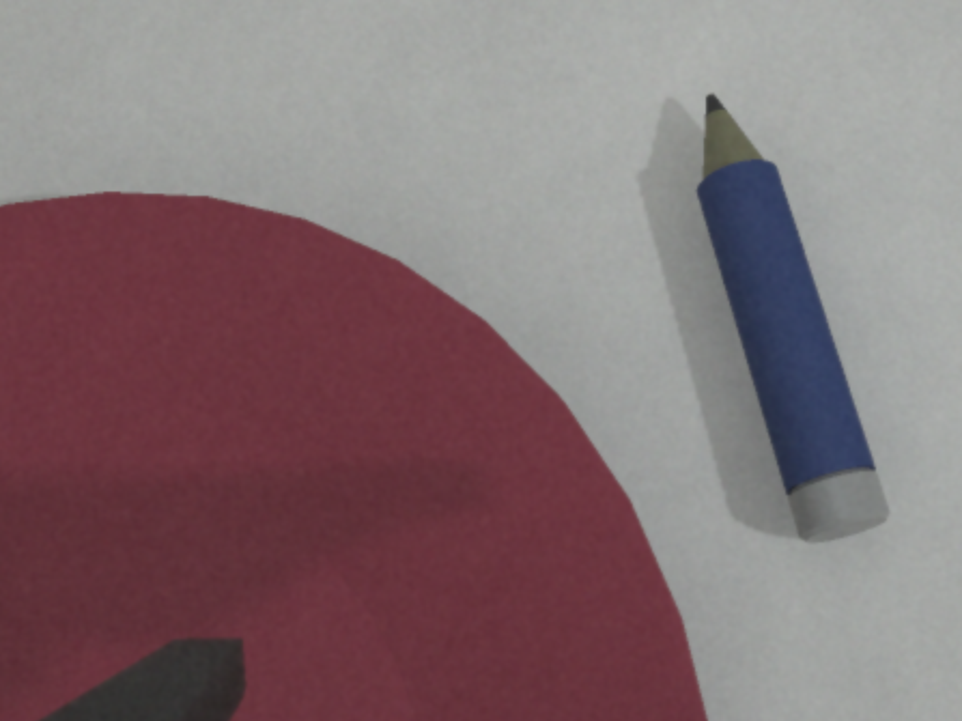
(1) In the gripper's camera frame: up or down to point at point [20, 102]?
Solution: up
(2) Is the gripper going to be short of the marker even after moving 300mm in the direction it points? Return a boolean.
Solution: false
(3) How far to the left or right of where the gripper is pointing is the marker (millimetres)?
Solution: right 21mm
